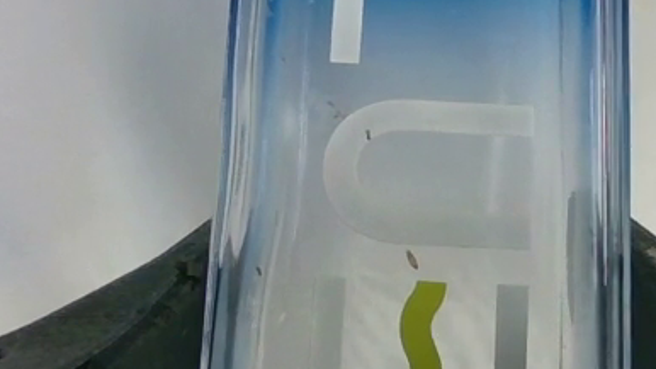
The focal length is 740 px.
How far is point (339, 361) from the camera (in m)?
0.100
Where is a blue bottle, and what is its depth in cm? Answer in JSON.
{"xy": [415, 357], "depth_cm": 10.0}
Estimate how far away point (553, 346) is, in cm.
10.1
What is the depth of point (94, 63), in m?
0.242
